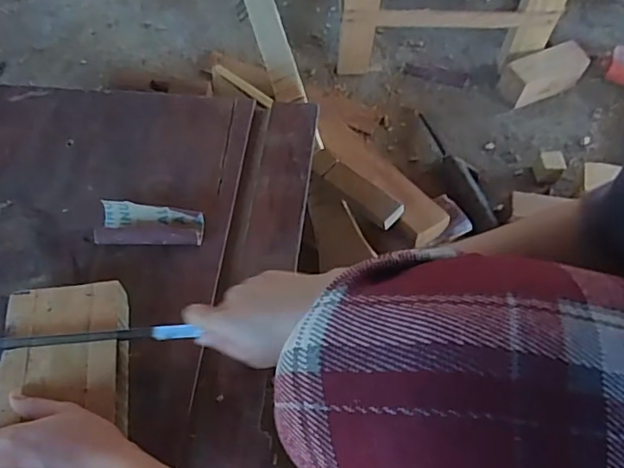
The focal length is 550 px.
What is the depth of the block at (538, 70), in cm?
82.8
